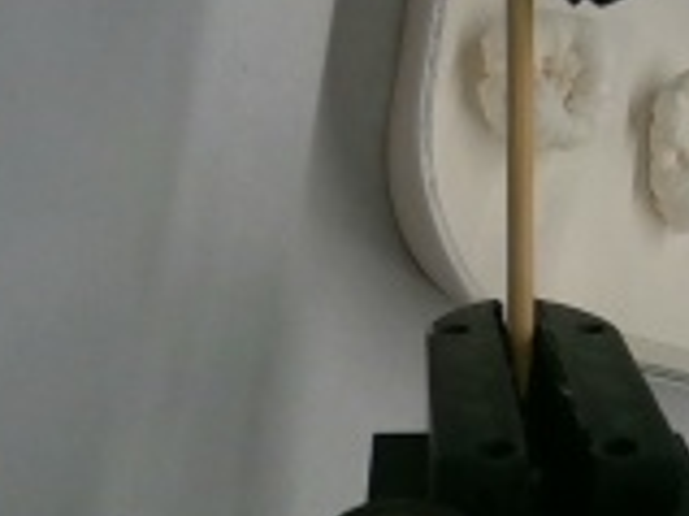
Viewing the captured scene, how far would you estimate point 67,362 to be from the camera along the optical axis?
117mm

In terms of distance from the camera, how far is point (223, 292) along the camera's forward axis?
12.9cm

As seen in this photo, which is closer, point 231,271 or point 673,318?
point 231,271

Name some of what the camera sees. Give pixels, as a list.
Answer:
- wooden skewer (517, 127)

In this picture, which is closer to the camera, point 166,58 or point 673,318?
point 166,58

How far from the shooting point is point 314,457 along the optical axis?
135 millimetres

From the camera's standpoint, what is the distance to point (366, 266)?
5.58 inches

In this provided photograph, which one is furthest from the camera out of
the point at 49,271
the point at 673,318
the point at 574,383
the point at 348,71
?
the point at 673,318

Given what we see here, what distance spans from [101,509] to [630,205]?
4.20 inches

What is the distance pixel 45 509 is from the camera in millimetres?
115

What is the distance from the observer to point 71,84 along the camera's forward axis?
0.120 meters

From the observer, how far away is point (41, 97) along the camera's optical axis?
0.118 meters

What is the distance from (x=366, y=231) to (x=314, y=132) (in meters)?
0.017

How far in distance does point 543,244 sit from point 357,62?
0.044m

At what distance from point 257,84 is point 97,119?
0.023 metres

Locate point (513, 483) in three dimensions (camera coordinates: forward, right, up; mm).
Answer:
(70, 13, -17)

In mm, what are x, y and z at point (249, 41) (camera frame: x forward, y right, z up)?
(133, -13, 30)

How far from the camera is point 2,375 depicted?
0.113 m
